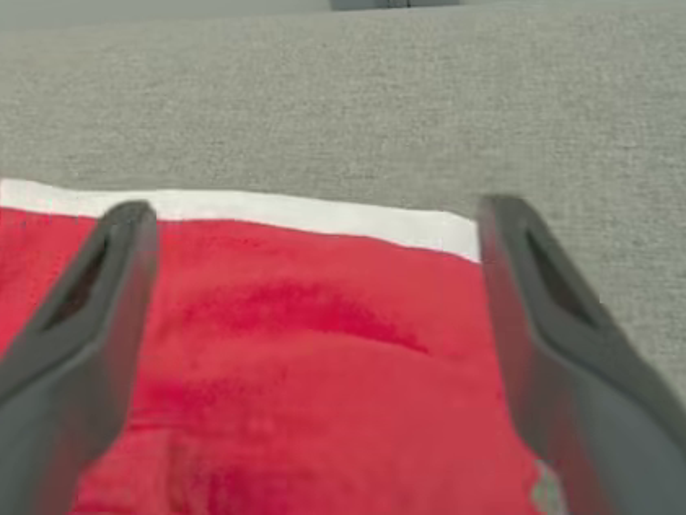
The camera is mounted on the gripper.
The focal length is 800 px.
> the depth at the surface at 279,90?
0.326 metres
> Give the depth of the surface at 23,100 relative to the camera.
0.350 metres
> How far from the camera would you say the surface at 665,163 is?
0.269 metres
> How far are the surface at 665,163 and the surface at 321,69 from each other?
0.140 metres
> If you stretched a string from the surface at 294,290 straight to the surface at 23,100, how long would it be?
0.216 metres
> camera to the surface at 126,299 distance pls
0.092 metres
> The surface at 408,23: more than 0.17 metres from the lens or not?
yes
